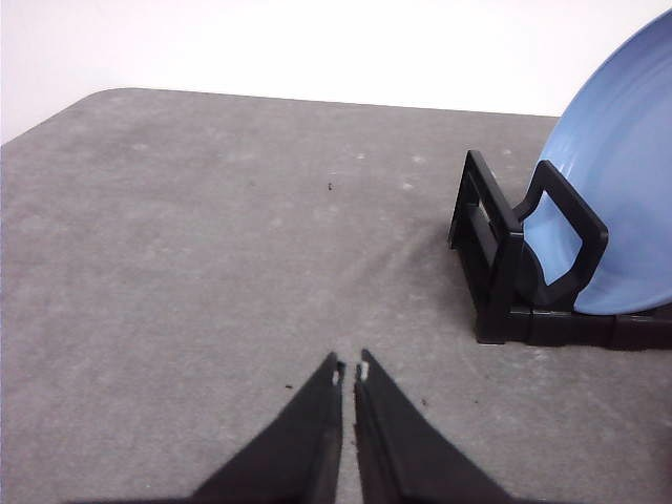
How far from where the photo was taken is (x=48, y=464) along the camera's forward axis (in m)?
0.216

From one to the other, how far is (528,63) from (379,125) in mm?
235

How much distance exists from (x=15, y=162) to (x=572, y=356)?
0.536 metres

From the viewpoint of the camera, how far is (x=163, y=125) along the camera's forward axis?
0.595 meters

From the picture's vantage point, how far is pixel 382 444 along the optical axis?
0.080 meters

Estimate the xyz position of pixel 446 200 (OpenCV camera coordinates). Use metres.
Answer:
(0.095, -0.050, 0.464)

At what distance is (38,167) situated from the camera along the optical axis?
0.478m

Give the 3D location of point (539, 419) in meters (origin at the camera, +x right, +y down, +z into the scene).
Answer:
(0.099, 0.088, 0.252)

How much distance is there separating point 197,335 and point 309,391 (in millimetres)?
209

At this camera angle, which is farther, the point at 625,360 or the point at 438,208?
the point at 438,208

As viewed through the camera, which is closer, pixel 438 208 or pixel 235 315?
pixel 235 315

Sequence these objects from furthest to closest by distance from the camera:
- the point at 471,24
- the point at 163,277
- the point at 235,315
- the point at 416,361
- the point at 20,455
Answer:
the point at 471,24, the point at 163,277, the point at 235,315, the point at 416,361, the point at 20,455

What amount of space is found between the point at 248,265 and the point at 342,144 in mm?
271

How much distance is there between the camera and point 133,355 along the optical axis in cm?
27.4

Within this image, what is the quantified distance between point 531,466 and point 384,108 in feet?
1.874

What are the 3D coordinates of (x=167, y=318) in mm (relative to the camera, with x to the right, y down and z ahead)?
(-115, 42, 301)

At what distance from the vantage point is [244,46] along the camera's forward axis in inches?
27.00

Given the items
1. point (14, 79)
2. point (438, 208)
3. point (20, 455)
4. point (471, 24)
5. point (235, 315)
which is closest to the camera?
point (20, 455)

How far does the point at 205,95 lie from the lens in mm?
719

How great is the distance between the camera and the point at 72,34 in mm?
688

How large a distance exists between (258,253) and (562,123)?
10.32 inches

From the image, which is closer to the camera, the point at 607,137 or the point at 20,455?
the point at 20,455

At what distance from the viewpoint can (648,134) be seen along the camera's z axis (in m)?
0.330
